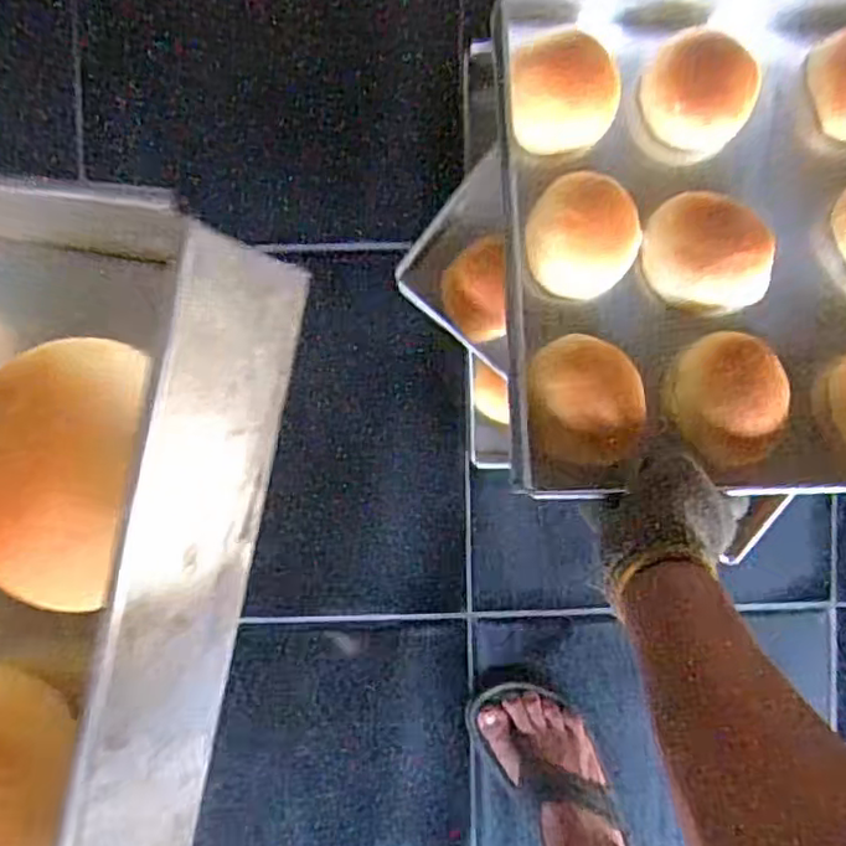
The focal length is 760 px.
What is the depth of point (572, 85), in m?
0.567
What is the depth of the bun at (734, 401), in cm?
60.1
